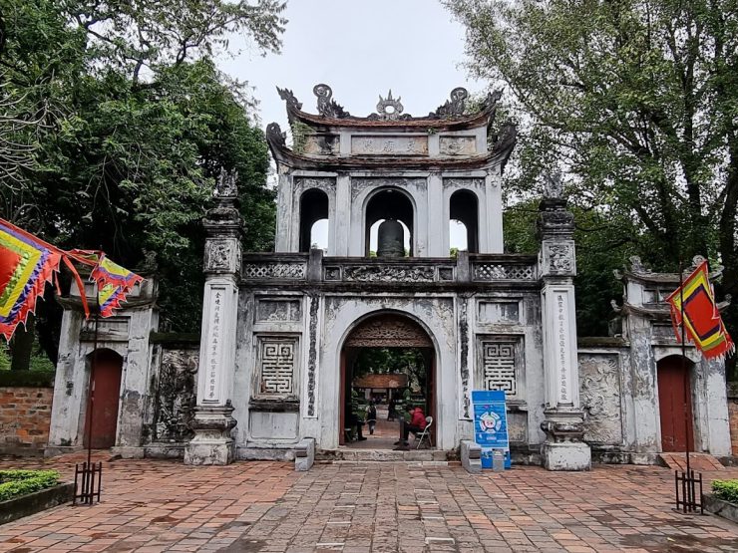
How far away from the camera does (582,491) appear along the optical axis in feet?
30.8

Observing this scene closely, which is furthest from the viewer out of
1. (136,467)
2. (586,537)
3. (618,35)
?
(618,35)

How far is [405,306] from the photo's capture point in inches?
523

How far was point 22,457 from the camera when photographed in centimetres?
1296

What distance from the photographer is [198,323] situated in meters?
18.3

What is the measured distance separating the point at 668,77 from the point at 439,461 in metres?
10.8

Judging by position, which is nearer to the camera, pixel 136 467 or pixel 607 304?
pixel 136 467

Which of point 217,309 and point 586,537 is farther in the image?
point 217,309

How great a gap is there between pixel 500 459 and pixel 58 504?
24.5ft

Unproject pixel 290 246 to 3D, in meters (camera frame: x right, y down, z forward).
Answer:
(-1.90, -0.73, 14.86)

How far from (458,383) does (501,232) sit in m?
4.14

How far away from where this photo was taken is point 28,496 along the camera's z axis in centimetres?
743

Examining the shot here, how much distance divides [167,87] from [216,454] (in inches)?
325

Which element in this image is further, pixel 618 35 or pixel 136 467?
pixel 618 35

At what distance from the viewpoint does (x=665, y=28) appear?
16.3 metres

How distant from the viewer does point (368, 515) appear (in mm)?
7484

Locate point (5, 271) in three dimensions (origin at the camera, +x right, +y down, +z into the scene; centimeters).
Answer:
(-386, -5, 657)

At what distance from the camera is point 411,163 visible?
15117mm

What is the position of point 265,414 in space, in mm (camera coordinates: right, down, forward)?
(-2187, 2921, 12957)

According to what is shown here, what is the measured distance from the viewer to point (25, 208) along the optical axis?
13.5m

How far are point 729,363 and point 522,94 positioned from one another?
972 cm

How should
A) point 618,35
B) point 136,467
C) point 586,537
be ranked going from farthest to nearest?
point 618,35 → point 136,467 → point 586,537

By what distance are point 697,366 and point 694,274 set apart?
5.24m
